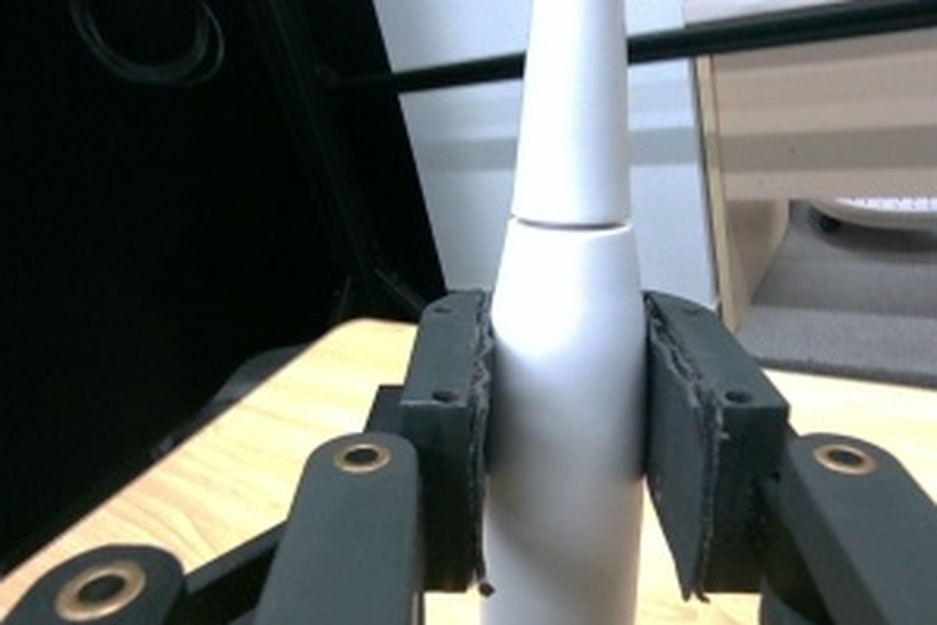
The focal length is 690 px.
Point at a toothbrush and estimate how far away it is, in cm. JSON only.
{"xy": [556, 402], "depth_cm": 9.3}
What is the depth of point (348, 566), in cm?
5.5
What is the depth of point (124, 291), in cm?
120.0
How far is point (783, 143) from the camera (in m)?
1.233
